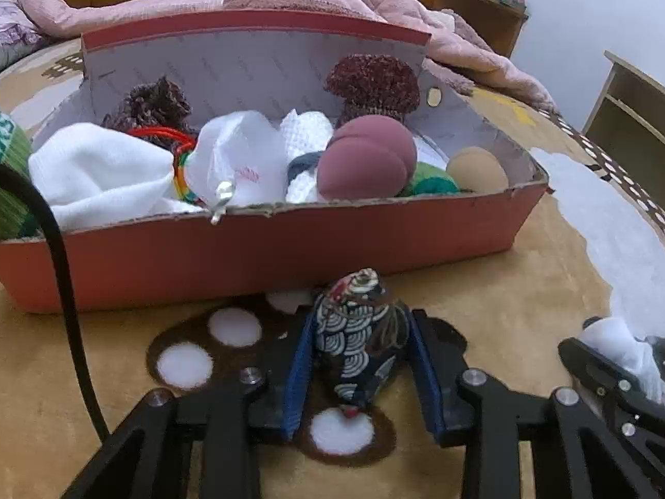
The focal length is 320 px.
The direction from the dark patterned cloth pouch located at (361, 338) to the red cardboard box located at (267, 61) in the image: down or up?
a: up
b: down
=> a
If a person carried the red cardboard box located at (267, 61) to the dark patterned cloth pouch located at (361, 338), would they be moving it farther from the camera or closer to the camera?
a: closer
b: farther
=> a
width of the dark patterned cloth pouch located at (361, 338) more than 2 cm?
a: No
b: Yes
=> b
